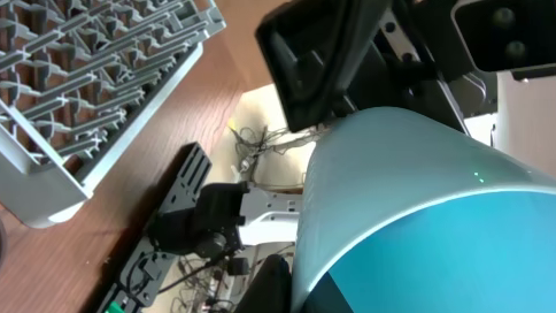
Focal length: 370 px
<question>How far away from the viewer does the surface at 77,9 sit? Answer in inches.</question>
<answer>20.4 in</answer>
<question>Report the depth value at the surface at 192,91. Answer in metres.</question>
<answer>0.765 m</answer>
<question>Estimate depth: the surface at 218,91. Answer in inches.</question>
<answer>34.1 in</answer>
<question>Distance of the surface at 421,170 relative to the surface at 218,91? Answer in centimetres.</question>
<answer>82.5 cm</answer>
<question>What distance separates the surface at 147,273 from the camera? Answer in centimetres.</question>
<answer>51.4 cm</answer>
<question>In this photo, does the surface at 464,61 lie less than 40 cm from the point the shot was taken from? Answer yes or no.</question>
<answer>Yes</answer>
